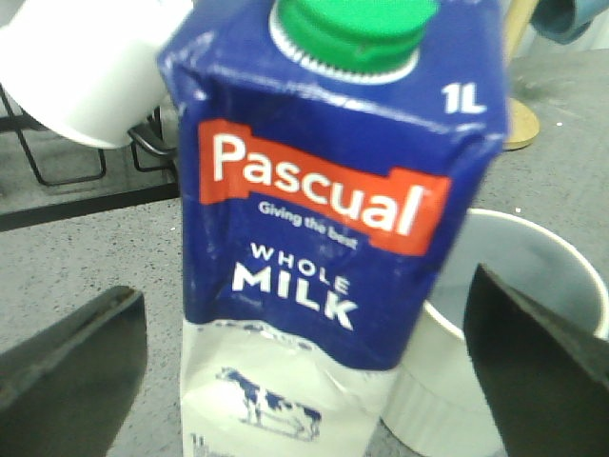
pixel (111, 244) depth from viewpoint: 11.8in
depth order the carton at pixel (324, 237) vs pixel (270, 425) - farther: pixel (270, 425)
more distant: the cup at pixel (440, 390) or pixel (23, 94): pixel (23, 94)
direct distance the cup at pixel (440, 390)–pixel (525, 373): 4.2in
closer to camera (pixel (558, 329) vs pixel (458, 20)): pixel (558, 329)
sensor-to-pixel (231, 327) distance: 5.3in
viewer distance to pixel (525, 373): 3.6in
